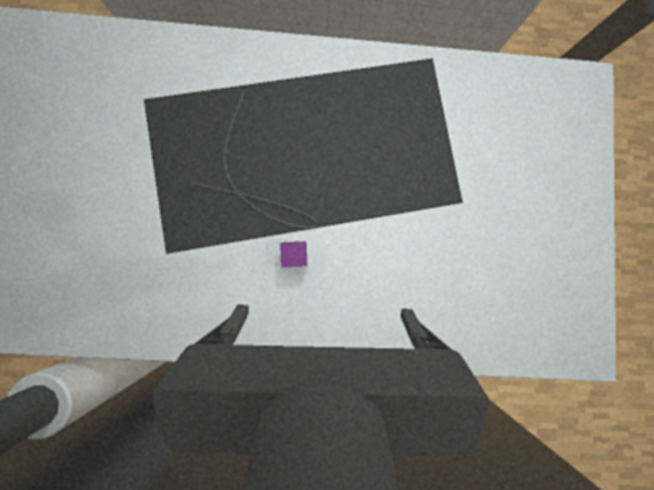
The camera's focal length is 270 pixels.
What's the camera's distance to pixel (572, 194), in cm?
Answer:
Depth: 44.0cm.
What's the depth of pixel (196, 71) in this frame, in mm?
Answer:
Maybe 438mm.
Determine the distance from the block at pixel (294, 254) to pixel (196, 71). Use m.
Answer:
Close to 0.343m.
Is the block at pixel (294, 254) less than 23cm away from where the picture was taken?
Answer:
No
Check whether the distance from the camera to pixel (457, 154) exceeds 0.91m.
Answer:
No
